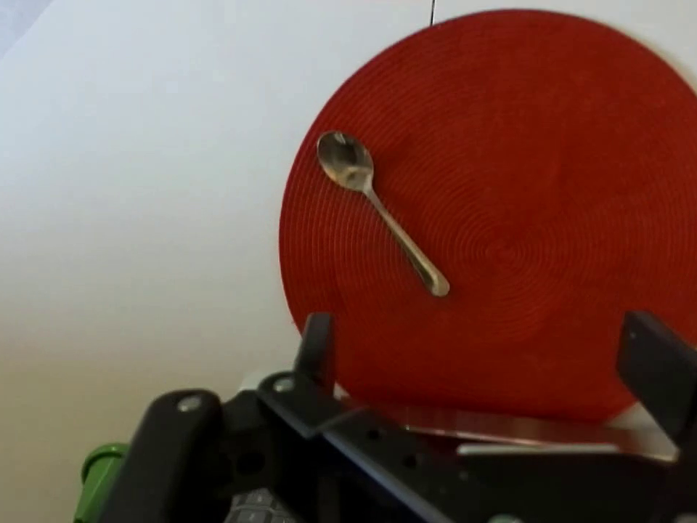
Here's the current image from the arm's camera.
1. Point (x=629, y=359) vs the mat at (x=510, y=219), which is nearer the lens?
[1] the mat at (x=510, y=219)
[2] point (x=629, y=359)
2
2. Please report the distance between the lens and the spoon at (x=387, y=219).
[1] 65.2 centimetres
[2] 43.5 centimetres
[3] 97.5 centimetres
2
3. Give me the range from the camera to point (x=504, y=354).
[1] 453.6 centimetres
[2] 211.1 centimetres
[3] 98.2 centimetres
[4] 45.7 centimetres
4
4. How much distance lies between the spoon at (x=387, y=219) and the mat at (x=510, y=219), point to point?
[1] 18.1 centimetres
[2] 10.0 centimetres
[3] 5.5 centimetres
2
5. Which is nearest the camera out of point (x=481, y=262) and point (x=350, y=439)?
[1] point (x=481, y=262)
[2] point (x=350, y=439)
2
